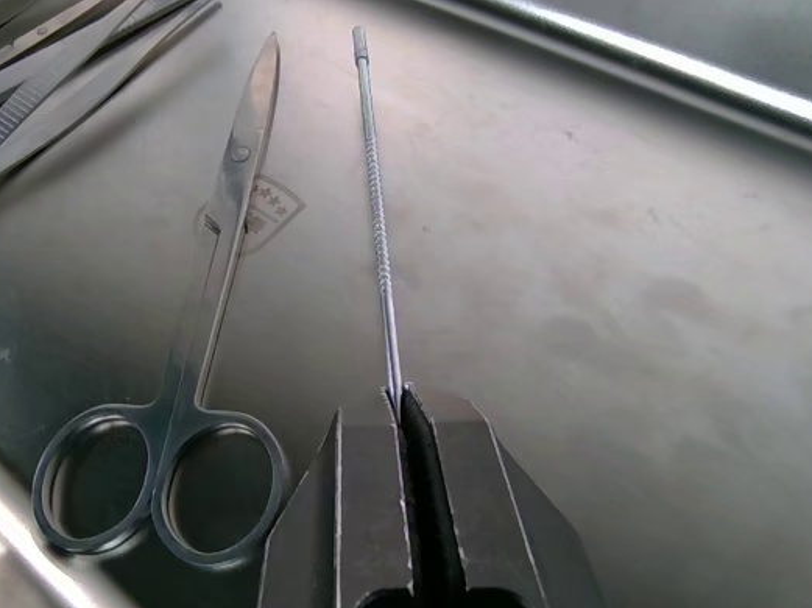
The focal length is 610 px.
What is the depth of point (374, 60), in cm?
17.7
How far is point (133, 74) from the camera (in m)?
0.181
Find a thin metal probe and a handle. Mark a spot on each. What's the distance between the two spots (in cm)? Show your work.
Thin metal probe: pixel (388, 317), depth ≈ 12.9 cm
Handle: pixel (94, 420), depth ≈ 11.8 cm
Difference in the image plane ≈ 6.2 cm
Depth difference = 12.9 − 11.8 = 1.1 cm
Straight-line distance = √(difference in the image plane² + depth difference²) = √(6.2² + 1.1²) = 6.3 cm
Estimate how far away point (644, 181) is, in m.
0.147
